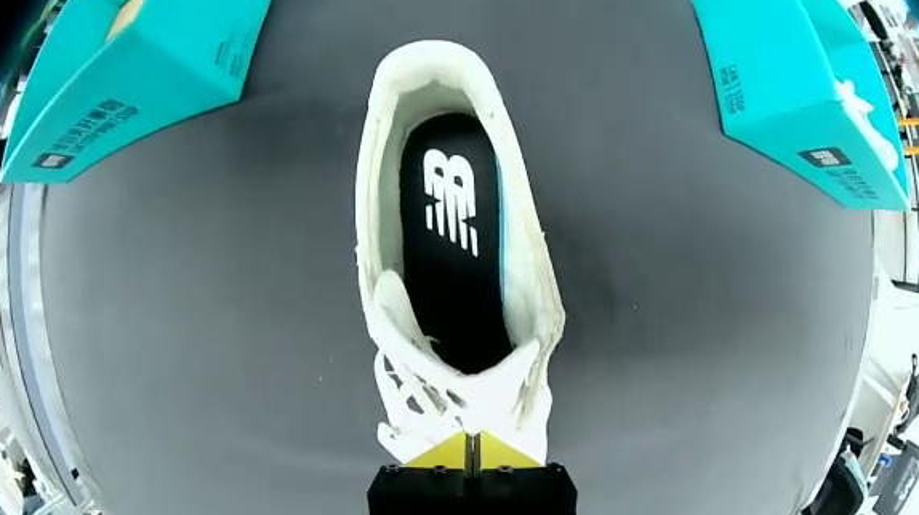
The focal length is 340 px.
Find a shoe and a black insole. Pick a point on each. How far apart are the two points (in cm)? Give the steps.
Shoe: pixel (461, 306), depth: about 19.2 cm
Black insole: pixel (447, 163), depth: about 17.1 cm
Difference across the image: about 7.8 cm
Depth difference = 19.2 - 17.1 = 2.1 cm
Total distance = sqrt(difference across the image^2 + depth difference^2) = sqrt(7.8^2 + 2.1^2) = 8.1 cm
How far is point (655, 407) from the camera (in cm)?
26.2
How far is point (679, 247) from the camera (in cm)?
23.6
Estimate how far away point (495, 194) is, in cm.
17.1
